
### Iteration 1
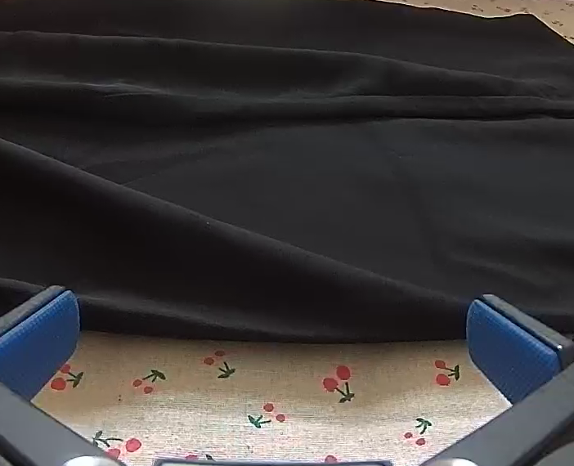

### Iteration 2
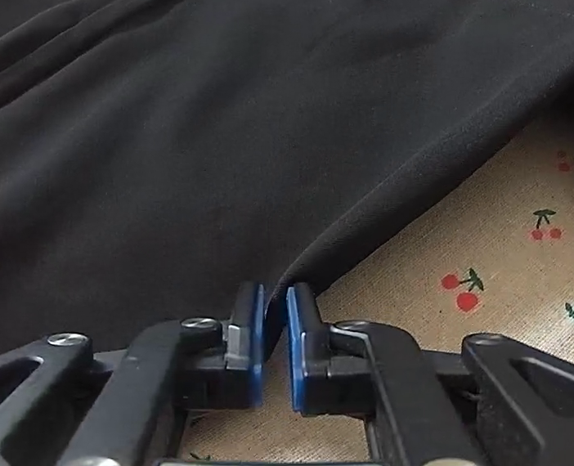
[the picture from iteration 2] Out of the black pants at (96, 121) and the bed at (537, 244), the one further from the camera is the black pants.
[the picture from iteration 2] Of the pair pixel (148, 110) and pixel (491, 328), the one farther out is pixel (148, 110).
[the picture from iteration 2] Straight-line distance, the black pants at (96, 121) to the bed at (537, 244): seventeen centimetres.
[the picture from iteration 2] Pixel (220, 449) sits sixteen centimetres from the camera.
